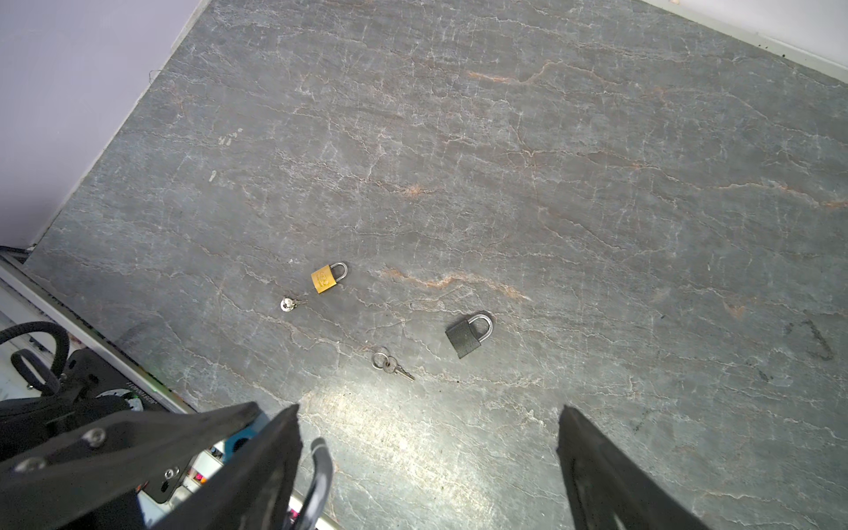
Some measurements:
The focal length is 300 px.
1. Going sideways, which direction moves the gripper away from the thin silver key located at (393, 369): right or left?
right
2. Quick one: is the dark grey padlock located at (460, 334) right or left of the gripper in the frame?
right
3. Moving the gripper 90 millimetres ahead, are its fingertips left short of the thin silver key located at (393, 369)? (Y/N)
Y
